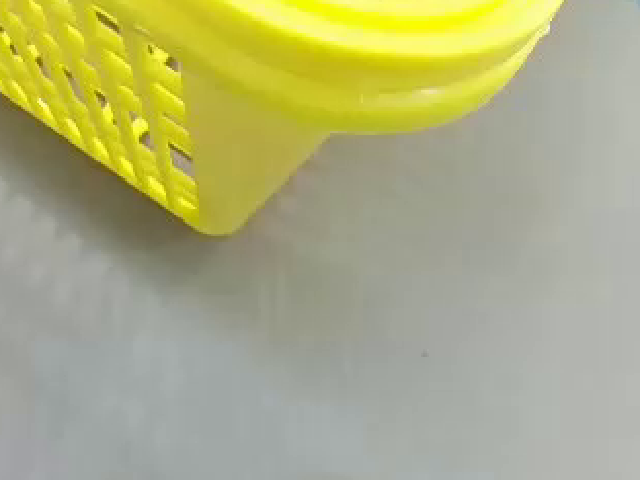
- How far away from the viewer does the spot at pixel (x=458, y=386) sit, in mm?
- 269 mm.
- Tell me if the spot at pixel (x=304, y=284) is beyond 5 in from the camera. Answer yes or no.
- Yes.
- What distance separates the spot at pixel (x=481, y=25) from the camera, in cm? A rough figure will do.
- 8 cm.
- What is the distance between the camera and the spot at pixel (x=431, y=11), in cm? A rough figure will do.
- 8 cm.
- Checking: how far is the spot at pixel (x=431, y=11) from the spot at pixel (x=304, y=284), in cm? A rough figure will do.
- 19 cm.
